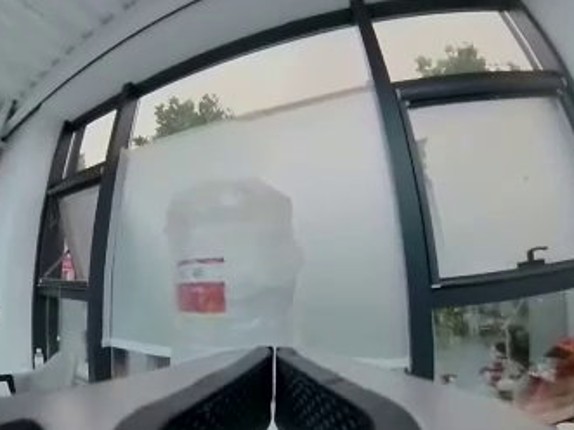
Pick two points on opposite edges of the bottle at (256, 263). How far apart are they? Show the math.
Actual size ≈ 26.0 cm
Endpoints: (173, 270), (301, 260)
Size in the image = √((301 − 173)² + (270 − 260)²) = 128 px
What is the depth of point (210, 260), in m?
0.47
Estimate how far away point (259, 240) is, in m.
0.48
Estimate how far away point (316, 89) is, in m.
1.22
